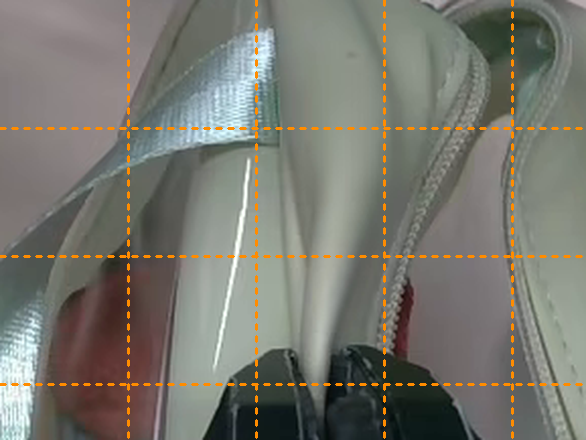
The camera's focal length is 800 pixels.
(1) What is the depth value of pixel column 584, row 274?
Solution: Approximately 11.5 centimeters.
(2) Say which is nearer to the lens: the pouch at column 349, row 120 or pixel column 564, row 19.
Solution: The pouch at column 349, row 120, it seems.
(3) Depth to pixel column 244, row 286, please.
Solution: Roughly 10.4 centimeters from the viewpoint.
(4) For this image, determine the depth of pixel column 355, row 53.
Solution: Depth: 11.9 centimeters.
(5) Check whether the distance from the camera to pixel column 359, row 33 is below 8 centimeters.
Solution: nope
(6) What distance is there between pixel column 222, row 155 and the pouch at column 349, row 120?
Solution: Roughly 1.9 centimeters in a straight line.
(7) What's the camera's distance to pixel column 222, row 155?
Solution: Pixel column 222, row 155 sits about 11.7 centimeters away.
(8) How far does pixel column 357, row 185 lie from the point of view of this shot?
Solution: It's roughly 10.7 centimeters from the lens.
